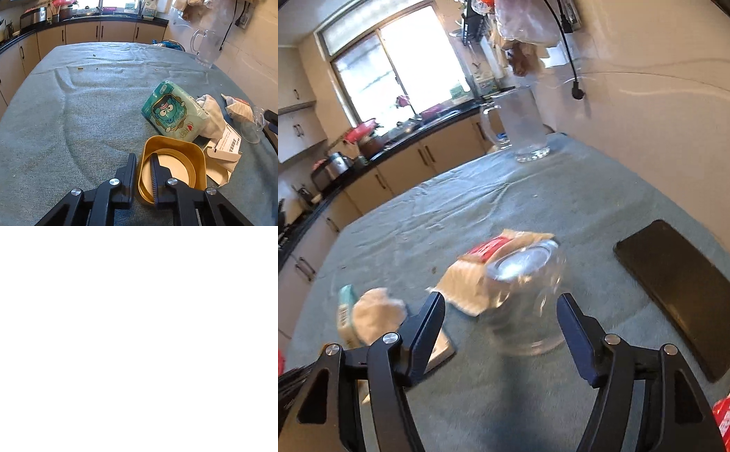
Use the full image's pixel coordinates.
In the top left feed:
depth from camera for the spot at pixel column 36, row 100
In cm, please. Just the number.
16.1
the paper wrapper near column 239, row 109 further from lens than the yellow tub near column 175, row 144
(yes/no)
yes
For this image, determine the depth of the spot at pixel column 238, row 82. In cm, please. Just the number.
50.9
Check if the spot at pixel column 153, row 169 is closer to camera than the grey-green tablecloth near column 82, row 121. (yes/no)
yes
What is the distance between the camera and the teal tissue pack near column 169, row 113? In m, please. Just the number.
0.148
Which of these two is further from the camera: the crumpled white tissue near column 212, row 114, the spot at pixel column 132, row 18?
spot at pixel column 132, row 18
